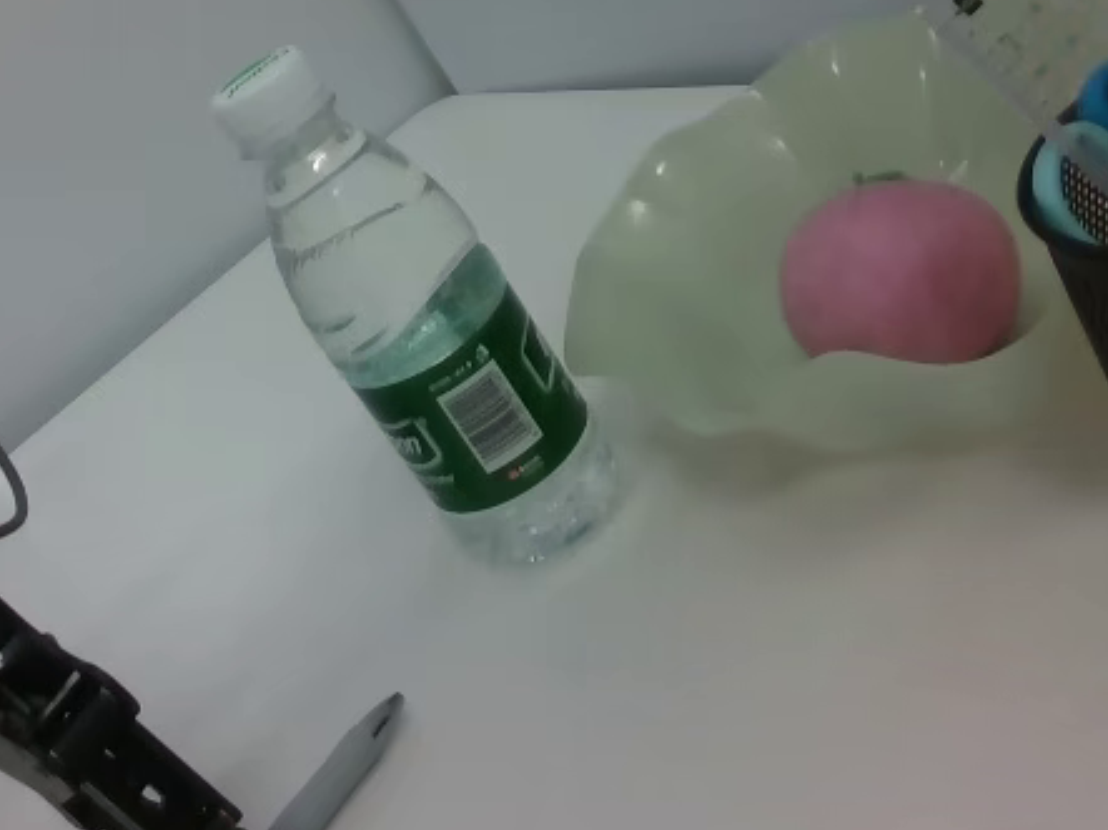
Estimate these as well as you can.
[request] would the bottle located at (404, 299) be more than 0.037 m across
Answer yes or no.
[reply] Yes
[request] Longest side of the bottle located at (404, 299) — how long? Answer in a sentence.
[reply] Lengthwise, the bottle located at (404, 299) comes in at around 0.176 m.
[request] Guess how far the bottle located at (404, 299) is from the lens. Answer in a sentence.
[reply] Along the camera's viewing axis, the bottle located at (404, 299) is 0.442 m out.
